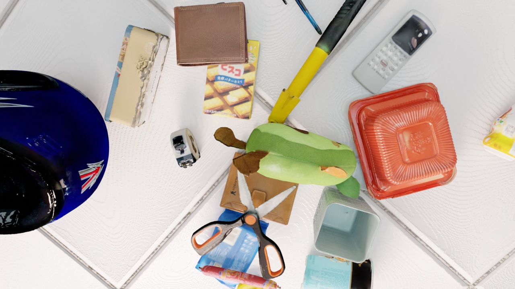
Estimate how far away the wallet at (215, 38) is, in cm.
62.0
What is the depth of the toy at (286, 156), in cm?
58.7
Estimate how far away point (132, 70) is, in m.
0.615
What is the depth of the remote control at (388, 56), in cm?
63.4
